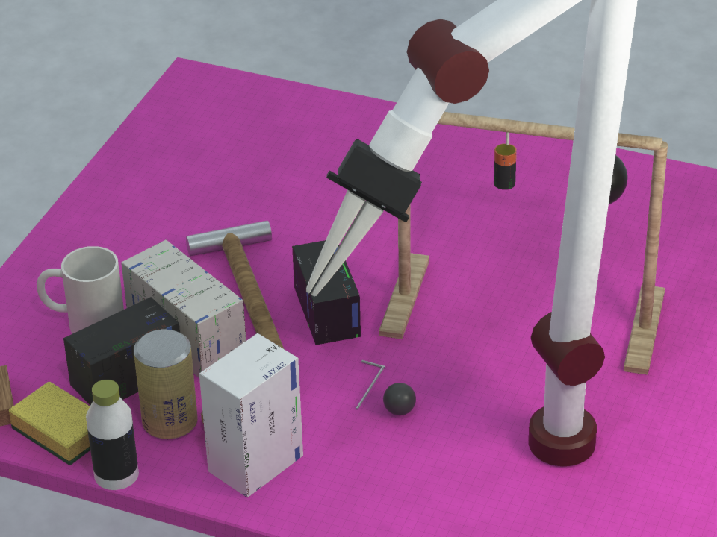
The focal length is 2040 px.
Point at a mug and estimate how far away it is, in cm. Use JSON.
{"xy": [86, 286], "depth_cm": 249.7}
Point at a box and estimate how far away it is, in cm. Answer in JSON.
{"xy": [113, 347], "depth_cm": 242.7}
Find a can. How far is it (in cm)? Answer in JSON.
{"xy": [166, 384], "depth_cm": 235.4}
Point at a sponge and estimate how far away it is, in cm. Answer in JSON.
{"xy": [53, 422], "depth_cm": 239.6}
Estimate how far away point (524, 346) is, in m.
2.531
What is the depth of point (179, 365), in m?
2.346
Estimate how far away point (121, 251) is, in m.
2.694
